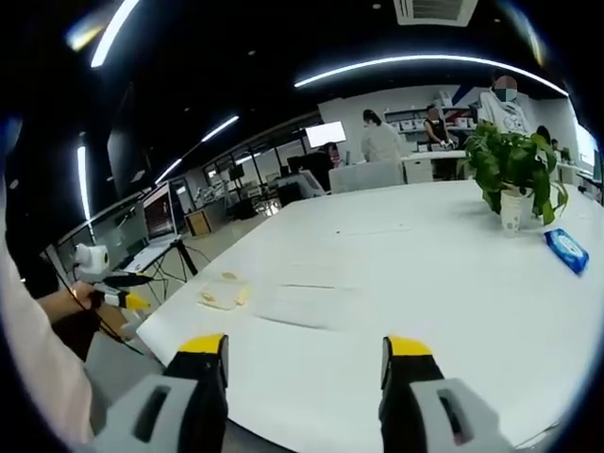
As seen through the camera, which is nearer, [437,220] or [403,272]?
[403,272]

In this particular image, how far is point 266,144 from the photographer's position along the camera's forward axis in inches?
191.36

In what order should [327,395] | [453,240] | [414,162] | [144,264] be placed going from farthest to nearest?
1. [414,162]
2. [144,264]
3. [453,240]
4. [327,395]

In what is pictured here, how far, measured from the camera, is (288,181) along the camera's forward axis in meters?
4.414

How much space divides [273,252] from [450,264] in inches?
20.86

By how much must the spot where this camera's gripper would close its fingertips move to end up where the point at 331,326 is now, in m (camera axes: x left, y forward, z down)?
(-0.037, 0.184, 0.085)

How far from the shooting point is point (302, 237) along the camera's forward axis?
715 millimetres

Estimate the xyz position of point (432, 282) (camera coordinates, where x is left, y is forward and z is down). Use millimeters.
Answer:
(-246, 314, 76)

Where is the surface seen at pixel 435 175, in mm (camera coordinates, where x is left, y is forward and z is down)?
(-2148, 2566, -1096)

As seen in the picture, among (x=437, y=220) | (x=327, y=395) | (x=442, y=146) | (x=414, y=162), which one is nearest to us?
(x=327, y=395)

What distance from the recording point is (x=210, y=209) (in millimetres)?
4499

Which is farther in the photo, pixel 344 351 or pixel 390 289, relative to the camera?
pixel 390 289

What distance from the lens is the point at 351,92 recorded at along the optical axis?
3776 millimetres

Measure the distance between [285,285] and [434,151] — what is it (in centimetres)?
390.6

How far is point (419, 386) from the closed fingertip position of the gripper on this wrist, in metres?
0.084

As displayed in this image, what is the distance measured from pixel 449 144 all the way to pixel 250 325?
13.561 feet

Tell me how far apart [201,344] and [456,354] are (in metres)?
0.290

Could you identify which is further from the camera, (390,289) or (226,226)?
(226,226)

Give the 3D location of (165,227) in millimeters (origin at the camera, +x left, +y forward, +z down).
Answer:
(595, 713, -64)

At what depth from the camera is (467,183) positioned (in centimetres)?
76.3

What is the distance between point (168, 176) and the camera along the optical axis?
474.6 cm

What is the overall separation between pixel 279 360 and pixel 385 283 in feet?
0.796

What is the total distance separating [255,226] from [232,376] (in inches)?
149.96

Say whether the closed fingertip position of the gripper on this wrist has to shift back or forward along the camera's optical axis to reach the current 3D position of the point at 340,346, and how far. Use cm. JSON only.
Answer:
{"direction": "forward", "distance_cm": 13.9}

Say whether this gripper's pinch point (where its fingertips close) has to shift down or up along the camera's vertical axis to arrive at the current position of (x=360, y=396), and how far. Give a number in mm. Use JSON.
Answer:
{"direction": "down", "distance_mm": 134}

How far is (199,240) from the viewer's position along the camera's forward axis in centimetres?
437.3

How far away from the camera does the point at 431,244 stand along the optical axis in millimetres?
420
